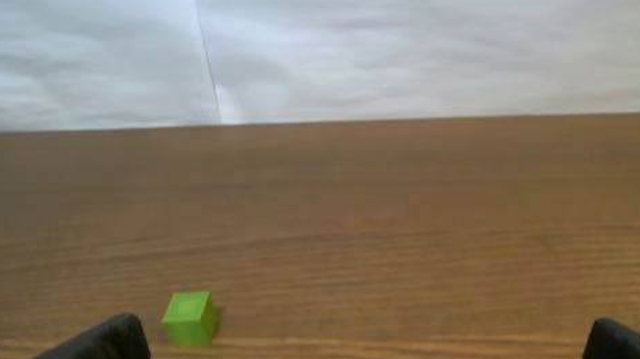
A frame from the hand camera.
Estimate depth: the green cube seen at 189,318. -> Around 312 mm.
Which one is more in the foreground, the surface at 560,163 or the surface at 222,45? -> The surface at 560,163.
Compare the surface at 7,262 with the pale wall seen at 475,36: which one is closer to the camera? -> The surface at 7,262.
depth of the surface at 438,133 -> Around 586 mm.
